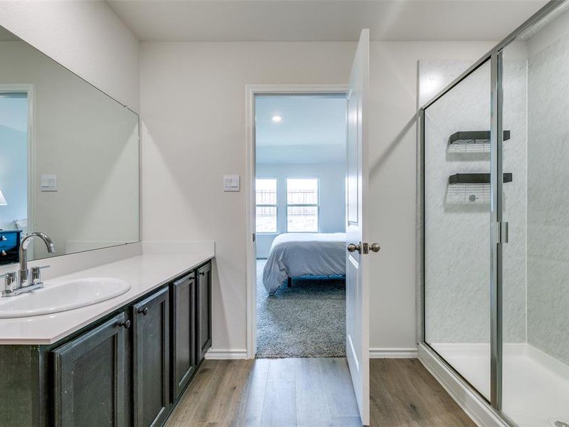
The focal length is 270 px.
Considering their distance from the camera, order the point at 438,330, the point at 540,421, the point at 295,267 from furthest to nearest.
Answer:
the point at 295,267, the point at 438,330, the point at 540,421

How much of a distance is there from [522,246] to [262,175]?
216 inches

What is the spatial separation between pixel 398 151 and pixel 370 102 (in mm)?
447

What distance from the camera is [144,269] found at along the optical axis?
1.61 m

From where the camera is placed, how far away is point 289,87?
212 cm

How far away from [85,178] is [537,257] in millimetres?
2987

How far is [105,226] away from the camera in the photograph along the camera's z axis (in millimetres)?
1808

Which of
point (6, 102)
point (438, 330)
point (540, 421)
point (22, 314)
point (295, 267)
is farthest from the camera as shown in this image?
point (295, 267)

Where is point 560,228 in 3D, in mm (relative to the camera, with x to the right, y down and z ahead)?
(1814, 95, 1758)

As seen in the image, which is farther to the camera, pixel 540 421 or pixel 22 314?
pixel 540 421

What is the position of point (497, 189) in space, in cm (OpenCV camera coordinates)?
(118, -13, 149)

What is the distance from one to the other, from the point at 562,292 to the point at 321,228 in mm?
5009

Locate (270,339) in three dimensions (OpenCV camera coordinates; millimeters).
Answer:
(-120, 1108, 2417)

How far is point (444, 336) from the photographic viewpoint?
2063 mm

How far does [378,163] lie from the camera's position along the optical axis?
2.14 metres

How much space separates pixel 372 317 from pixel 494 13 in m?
2.32

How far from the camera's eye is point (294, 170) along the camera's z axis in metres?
6.73

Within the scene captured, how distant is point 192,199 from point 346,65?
1.59 metres

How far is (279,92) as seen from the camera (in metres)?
2.13

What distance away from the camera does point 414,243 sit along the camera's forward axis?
214cm

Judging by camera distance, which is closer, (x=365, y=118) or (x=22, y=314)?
(x=22, y=314)

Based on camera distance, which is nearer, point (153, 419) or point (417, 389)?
point (153, 419)

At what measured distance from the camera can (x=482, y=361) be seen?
1.84m
